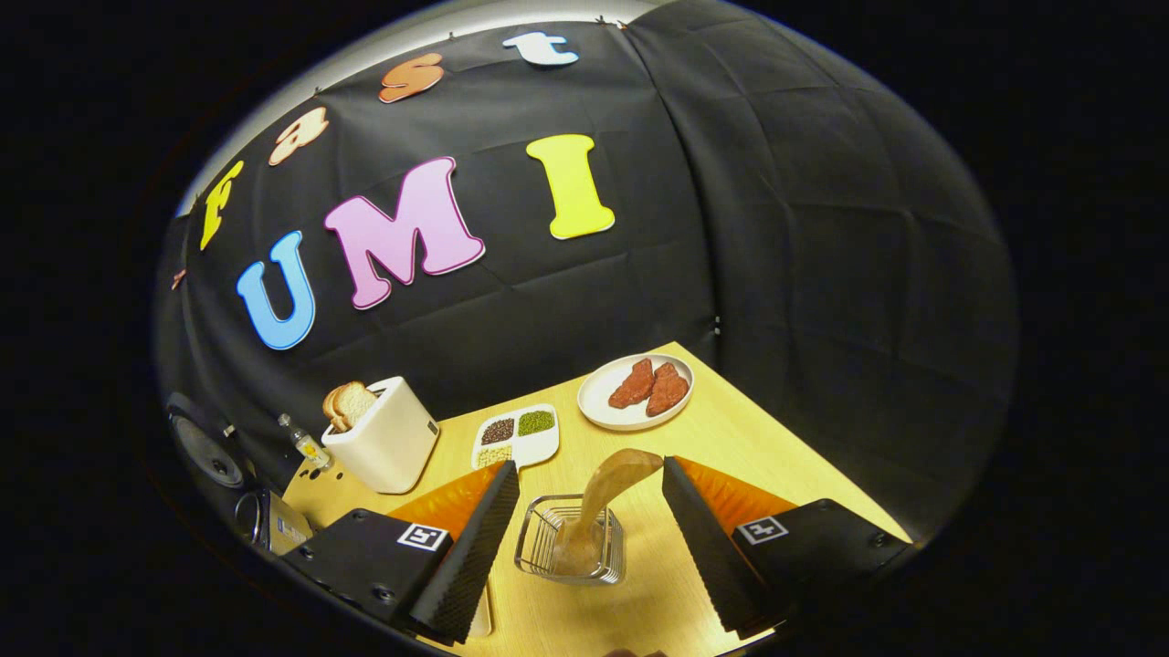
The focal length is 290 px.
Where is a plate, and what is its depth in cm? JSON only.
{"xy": [618, 421], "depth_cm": 43.4}
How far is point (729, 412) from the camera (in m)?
0.38
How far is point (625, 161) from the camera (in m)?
0.63
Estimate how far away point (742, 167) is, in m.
0.55
